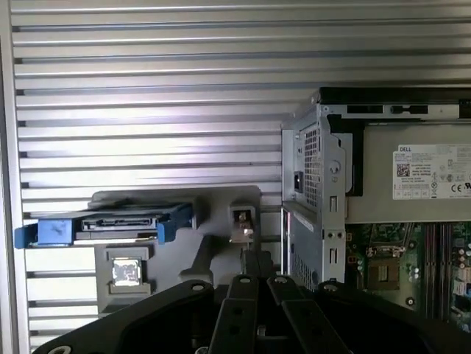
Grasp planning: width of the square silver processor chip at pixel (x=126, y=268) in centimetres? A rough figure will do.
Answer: ~4cm
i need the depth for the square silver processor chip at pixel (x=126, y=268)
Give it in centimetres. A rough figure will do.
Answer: ~36cm
